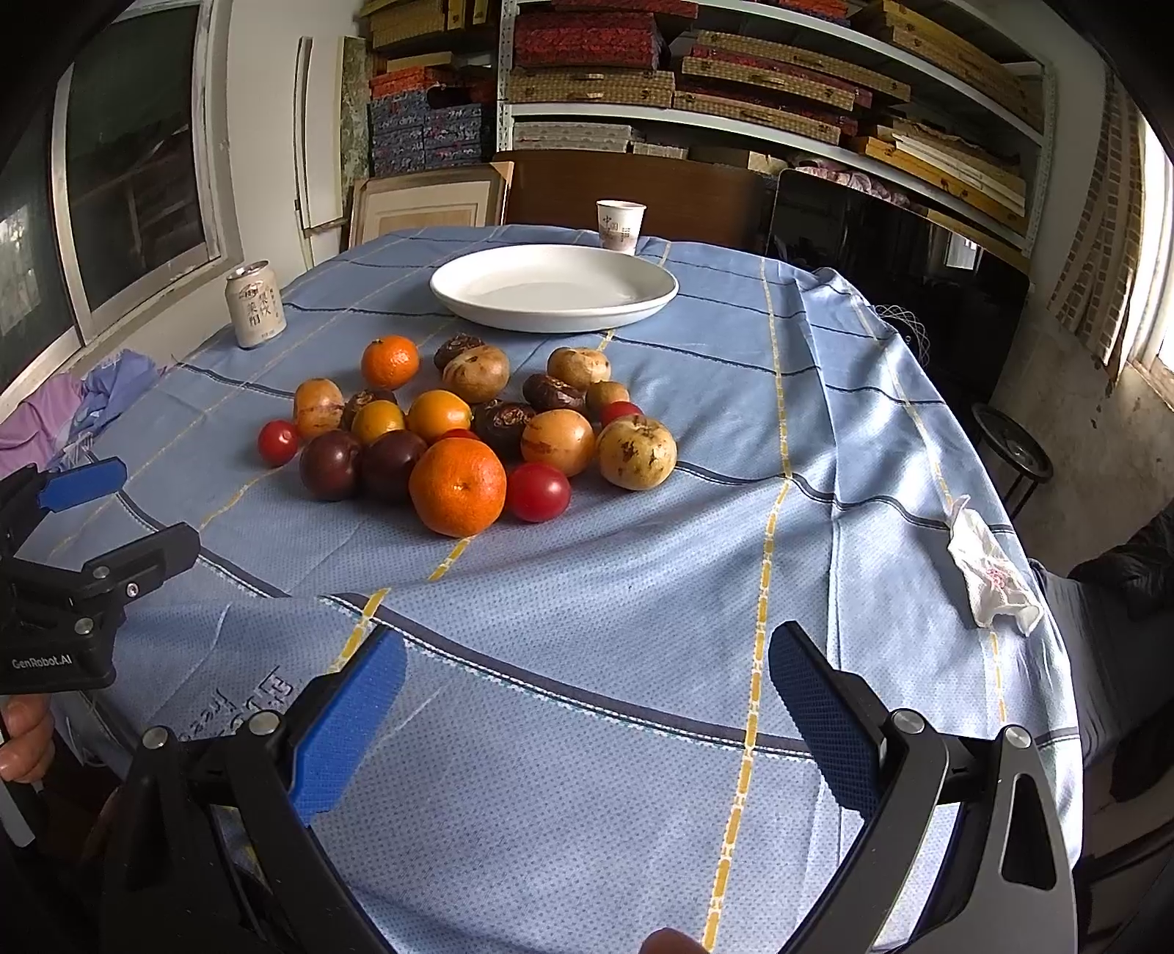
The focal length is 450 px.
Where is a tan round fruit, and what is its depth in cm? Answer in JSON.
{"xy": [637, 448], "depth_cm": 22.8}
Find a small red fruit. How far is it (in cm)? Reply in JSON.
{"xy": [279, 435], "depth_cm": 24.1}
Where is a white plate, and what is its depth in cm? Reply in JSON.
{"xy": [548, 289], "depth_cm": 46.9}
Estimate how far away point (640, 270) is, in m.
0.48
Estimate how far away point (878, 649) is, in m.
0.18
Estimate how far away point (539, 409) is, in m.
0.28
